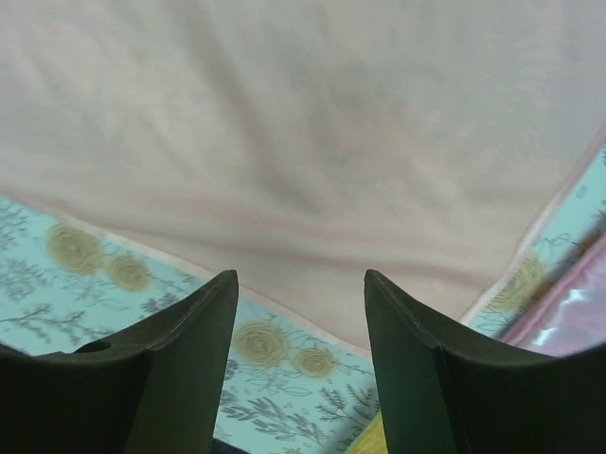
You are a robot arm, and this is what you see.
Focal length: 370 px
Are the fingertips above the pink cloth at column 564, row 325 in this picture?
Yes.

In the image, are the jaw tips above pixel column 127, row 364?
Yes.

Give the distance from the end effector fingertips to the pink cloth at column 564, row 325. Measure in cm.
About 17.9cm from the pink cloth at column 564, row 325.

